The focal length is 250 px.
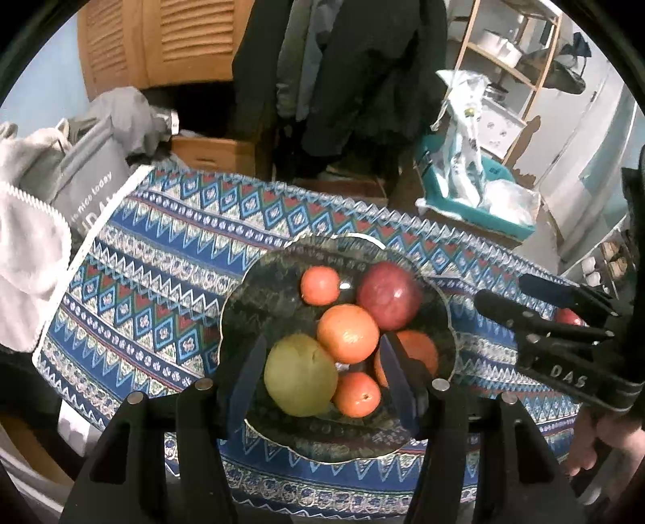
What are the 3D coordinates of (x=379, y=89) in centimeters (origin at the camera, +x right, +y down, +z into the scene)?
(13.5, -42.1, 44.4)

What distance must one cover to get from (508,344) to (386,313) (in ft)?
0.82

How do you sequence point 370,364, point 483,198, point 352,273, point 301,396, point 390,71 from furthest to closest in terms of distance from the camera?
1. point 483,198
2. point 390,71
3. point 352,273
4. point 370,364
5. point 301,396

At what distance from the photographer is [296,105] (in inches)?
17.54

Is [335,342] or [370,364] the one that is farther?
[370,364]

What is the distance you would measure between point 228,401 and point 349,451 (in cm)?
20.7

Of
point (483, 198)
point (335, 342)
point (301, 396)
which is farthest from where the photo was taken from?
point (483, 198)

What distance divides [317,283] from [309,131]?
1.192 feet

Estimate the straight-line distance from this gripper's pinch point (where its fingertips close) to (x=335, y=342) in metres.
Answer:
0.10

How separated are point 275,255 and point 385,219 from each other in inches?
6.87

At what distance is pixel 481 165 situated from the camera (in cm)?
45.8

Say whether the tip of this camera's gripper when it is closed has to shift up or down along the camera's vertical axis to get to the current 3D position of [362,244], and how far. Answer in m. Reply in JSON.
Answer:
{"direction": "up", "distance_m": 0.068}

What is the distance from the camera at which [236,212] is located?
0.33 metres

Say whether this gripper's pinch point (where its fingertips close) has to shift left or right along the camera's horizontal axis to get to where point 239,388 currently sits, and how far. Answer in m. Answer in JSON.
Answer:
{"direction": "left", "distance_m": 0.029}

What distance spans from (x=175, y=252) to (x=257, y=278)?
12.8cm

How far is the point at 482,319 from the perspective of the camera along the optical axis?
296 mm

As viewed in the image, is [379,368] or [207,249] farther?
[207,249]

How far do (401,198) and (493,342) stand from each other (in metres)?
0.45

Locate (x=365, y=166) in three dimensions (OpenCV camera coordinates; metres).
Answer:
(0.151, -0.357, 0.774)

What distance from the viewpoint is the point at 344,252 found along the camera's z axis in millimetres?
302

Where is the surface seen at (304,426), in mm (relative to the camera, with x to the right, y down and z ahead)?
(-16, 159, 218)

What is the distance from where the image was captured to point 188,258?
29.6cm

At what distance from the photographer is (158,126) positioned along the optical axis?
1.655 feet

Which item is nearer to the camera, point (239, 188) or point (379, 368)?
point (379, 368)

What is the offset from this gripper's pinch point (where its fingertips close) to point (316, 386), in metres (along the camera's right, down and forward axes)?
(-0.003, 0.062, 0.063)

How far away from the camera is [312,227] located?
1.104 feet

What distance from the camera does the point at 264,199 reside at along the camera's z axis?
33.9 centimetres
